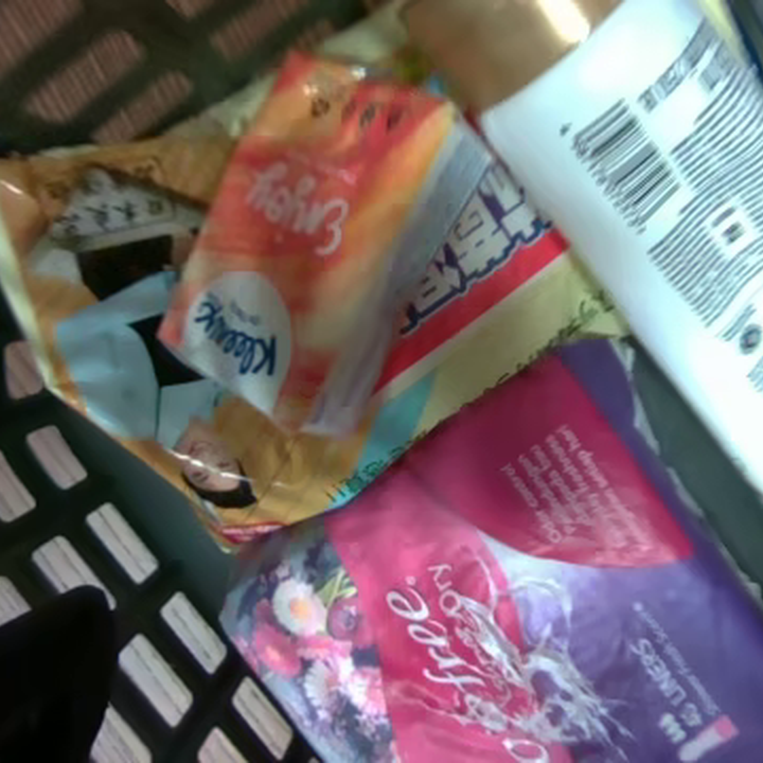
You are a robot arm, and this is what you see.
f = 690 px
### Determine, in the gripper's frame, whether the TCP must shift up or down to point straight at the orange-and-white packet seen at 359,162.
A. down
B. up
B. up

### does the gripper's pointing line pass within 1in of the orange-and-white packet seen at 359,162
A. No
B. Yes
A. No

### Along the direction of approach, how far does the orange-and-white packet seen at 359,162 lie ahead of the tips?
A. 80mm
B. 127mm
A. 80mm

